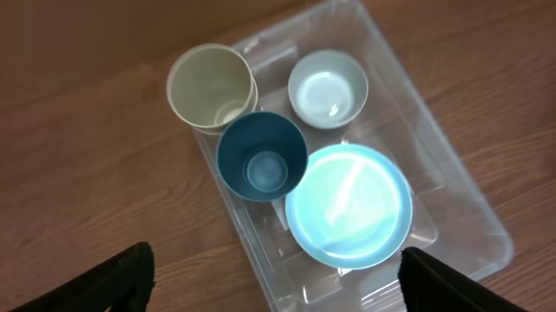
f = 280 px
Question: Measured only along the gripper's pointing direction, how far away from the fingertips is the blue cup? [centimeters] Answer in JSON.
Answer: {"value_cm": 31.4}

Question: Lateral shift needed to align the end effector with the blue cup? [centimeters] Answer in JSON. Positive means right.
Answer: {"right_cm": -2.6}

